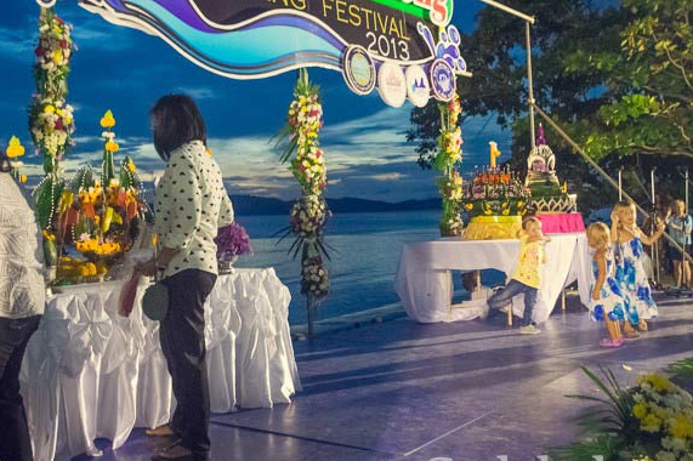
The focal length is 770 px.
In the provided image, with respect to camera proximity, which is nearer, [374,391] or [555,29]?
[374,391]

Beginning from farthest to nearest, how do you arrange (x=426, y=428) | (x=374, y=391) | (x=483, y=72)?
(x=483, y=72) → (x=374, y=391) → (x=426, y=428)

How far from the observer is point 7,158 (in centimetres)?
329

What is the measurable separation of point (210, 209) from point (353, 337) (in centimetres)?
452

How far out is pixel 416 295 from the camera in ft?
30.1

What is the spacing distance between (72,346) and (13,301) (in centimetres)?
92

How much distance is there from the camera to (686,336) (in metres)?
7.64

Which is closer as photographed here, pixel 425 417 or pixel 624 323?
pixel 425 417

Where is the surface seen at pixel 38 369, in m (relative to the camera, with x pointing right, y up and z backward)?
(-1.55, -0.70, -3.93)

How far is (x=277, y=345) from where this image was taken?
5.39m

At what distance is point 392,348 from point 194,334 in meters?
3.72

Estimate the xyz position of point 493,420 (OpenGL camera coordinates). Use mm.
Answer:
(889, -1146, -4768)

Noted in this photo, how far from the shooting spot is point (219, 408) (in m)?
5.15

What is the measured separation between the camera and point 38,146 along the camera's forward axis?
15.4 ft

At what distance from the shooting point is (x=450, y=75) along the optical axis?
9407mm

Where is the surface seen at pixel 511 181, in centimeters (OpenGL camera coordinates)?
(204, 61, -955)

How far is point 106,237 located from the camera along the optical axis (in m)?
4.87

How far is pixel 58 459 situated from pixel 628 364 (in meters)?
4.40

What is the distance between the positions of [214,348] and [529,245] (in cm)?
425

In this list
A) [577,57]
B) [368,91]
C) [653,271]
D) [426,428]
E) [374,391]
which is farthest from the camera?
[577,57]

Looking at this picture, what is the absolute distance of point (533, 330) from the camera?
818cm

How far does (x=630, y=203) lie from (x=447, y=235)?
2690 mm
